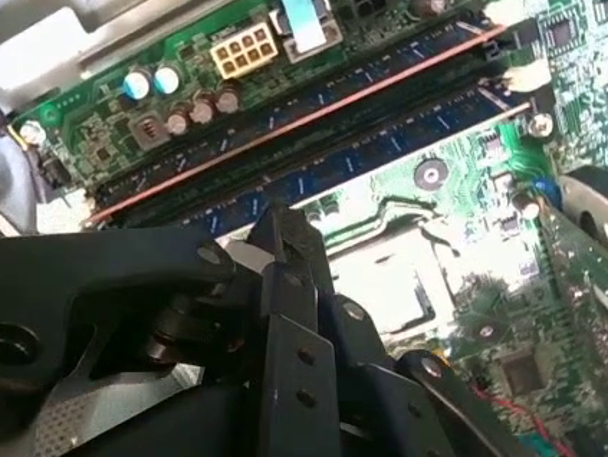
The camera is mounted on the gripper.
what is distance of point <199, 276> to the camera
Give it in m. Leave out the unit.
0.102
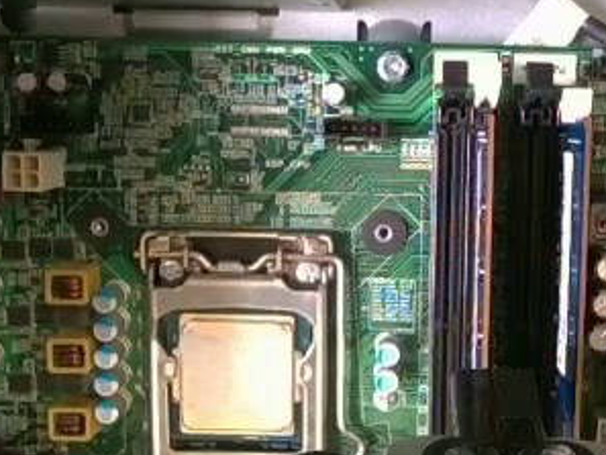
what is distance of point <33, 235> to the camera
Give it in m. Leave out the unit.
0.226
